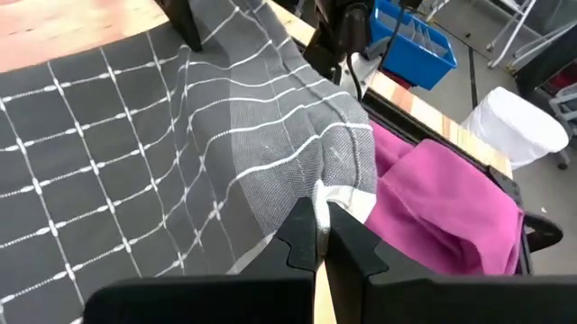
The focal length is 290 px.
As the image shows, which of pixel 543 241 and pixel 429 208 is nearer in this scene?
pixel 429 208

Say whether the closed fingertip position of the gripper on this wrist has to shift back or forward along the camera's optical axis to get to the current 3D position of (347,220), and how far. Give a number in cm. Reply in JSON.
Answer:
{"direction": "back", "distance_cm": 2.2}

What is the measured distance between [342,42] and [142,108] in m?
0.253

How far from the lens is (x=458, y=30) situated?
394.7 centimetres

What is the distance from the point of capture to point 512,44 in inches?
150.19

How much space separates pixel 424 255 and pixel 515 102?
1.645m

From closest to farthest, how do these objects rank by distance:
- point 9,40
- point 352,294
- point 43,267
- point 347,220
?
1. point 352,294
2. point 347,220
3. point 43,267
4. point 9,40

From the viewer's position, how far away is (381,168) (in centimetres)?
38.3

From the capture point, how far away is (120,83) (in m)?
0.261

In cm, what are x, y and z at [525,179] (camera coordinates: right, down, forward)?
(193.1, 13.0, 236.8)

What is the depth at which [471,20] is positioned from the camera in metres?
4.035

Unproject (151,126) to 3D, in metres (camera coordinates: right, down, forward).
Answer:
(-0.127, -0.034, 0.263)

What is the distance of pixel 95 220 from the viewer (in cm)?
22.2

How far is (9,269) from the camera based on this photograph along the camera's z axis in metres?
0.188

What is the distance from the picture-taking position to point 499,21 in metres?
3.910

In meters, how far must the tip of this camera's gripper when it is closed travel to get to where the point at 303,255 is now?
0.044

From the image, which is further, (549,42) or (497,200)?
(549,42)

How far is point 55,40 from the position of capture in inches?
12.07

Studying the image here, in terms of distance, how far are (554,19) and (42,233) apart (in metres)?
5.030

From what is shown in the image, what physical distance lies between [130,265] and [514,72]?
483.4 centimetres

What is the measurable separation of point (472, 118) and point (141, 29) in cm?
176.7

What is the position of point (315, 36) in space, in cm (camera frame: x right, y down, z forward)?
(3.5, -17.7, 40.2)

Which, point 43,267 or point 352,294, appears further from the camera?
point 43,267

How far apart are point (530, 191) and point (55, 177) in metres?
2.950

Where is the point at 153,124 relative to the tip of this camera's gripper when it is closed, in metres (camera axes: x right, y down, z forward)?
(-0.136, -0.054, 0.155)

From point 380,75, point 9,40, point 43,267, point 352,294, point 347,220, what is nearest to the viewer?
point 352,294

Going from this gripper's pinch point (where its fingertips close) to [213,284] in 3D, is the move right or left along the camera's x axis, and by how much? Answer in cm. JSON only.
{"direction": "left", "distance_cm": 2.0}
